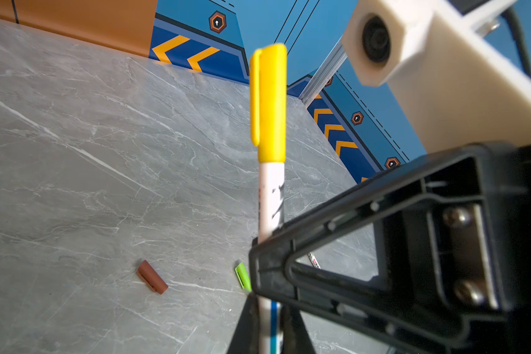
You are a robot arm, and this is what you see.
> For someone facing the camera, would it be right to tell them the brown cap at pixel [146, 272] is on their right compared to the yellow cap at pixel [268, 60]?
Yes
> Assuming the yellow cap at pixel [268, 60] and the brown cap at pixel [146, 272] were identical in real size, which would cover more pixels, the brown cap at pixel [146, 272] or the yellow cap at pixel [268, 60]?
The yellow cap
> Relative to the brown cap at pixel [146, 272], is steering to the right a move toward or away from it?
Away from
